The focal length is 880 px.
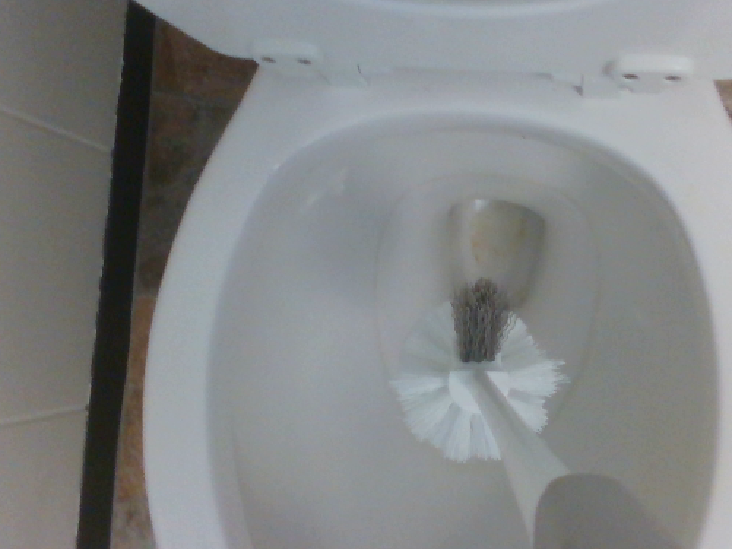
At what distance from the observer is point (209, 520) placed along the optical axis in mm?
503

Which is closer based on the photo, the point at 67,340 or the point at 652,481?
the point at 652,481

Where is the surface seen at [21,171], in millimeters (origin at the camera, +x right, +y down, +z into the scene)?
(-288, -86, 753)

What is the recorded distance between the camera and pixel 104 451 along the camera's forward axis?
3.014 ft

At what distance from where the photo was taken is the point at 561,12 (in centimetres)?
38.4

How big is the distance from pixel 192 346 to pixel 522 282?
1.073 ft

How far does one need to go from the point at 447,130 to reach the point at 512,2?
151 mm

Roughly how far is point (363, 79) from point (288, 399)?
0.727 feet

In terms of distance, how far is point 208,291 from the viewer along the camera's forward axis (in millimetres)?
510

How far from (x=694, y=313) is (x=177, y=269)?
29.0 cm

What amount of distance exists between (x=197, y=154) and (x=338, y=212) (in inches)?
15.34

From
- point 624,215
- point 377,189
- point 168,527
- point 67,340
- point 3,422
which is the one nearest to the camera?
point 168,527

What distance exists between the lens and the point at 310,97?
1.656 feet

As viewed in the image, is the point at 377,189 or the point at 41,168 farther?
the point at 41,168

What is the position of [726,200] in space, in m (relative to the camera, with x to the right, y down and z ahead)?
(0.190, -0.039, 0.464)

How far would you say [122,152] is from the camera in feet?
2.98

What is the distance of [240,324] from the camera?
0.54 m

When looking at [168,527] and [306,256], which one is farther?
[306,256]

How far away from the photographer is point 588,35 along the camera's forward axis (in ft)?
1.32

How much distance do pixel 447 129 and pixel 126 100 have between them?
0.49 m

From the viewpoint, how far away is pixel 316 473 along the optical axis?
595 mm

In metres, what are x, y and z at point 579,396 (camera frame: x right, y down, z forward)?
(0.150, 0.086, 0.621)

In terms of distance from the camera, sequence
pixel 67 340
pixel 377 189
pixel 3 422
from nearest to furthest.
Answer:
pixel 377 189
pixel 3 422
pixel 67 340
